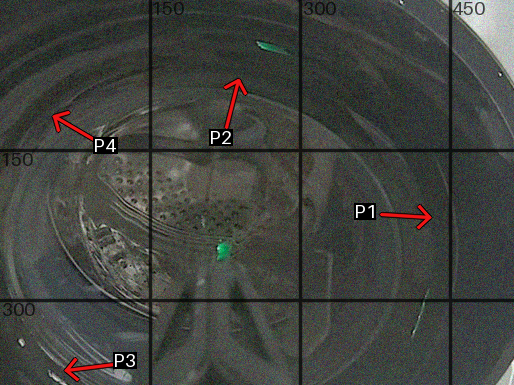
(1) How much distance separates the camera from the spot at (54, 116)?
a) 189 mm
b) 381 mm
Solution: b
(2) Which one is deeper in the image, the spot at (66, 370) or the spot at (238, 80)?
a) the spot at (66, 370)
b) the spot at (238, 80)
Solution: a
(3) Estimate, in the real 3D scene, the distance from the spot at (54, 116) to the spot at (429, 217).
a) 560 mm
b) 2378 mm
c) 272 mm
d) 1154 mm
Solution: c
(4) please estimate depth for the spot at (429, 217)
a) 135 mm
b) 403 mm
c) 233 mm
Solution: b
